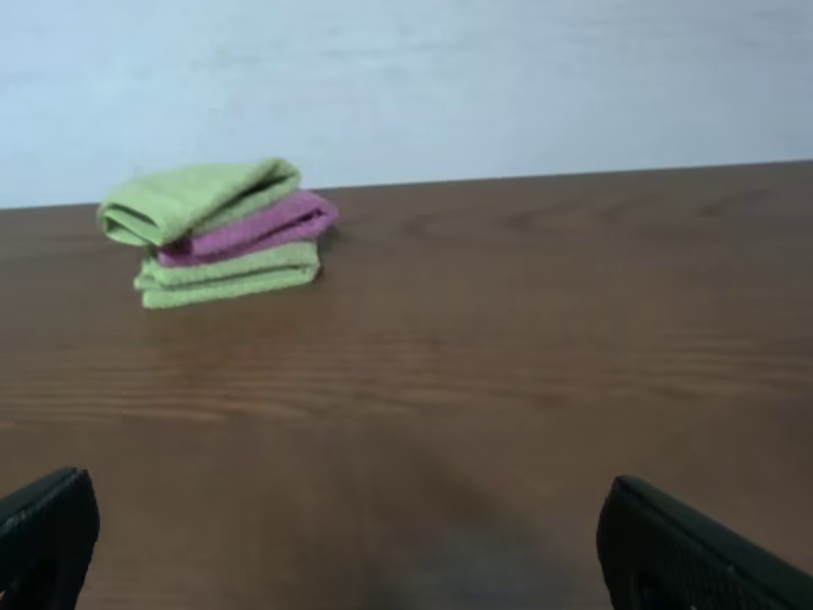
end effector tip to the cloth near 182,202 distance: 38.8 centimeters
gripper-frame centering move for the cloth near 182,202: Left by 13.0 centimeters; down by 4.8 centimeters
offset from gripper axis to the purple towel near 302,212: Left by 3.7 centimeters; down by 7.0 centimeters
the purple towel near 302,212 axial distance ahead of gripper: 40.9 centimeters
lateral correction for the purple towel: Left by 3.7 centimeters
